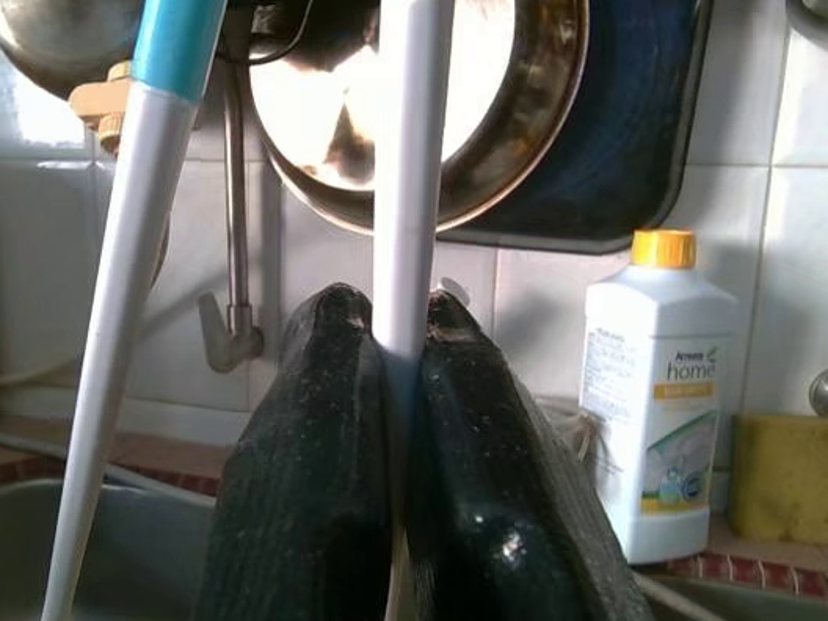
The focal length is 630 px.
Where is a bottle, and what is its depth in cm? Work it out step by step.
Location: (651, 399)
Edges: (646, 564), (667, 229)
Size in pixels = sqrt((667 - 646)^2 + (564 - 229)^2) = 336 px
Actual size ≈ 22.6 cm
Depth = focal length * actual size / size in pixels = 630 * 22.6 / 336 = 42.4 cm
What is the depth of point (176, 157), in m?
0.078
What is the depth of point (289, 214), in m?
0.557
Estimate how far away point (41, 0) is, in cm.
46.2
